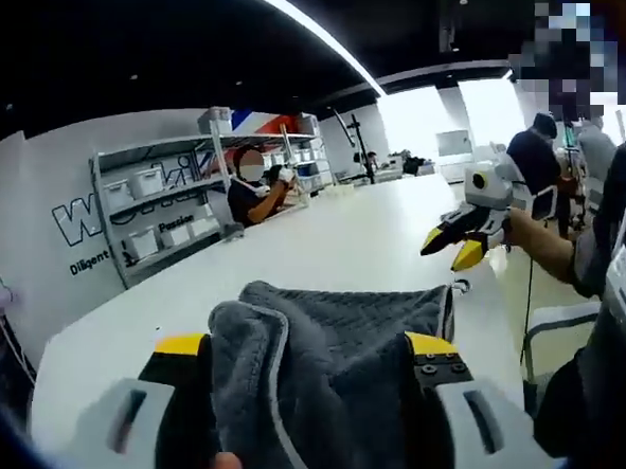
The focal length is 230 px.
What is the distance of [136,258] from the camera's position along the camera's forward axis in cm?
185.2

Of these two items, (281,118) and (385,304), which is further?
(281,118)

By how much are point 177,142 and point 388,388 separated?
306.1cm

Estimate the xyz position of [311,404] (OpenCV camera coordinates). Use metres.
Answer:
(-0.001, 0.144, 0.149)

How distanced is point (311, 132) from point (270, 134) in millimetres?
1865

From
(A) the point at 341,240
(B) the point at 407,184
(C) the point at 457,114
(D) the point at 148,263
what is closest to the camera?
(A) the point at 341,240

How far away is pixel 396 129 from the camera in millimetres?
5239

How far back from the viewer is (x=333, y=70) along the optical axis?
364.1 centimetres

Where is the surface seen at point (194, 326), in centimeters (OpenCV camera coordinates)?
(-23.8, 18.4, 37.6)

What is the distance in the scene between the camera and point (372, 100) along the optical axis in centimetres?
525.0

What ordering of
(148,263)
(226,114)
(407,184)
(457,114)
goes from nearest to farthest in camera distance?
1. (407,184)
2. (148,263)
3. (226,114)
4. (457,114)

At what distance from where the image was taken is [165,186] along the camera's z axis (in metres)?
2.683

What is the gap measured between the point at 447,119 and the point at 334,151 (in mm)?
3298

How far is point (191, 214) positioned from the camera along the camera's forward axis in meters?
3.001

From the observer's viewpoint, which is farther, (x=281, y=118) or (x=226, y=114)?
(x=281, y=118)

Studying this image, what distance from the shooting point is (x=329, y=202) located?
149.2cm

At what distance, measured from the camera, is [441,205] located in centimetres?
72.7

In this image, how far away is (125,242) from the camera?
1863 mm

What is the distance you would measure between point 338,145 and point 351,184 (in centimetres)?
468.8

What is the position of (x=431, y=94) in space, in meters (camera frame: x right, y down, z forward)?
(3.112, -3.665, 4.405)

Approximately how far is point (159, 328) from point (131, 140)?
310.6cm

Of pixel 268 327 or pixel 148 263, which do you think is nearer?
pixel 268 327

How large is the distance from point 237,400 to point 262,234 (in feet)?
3.206
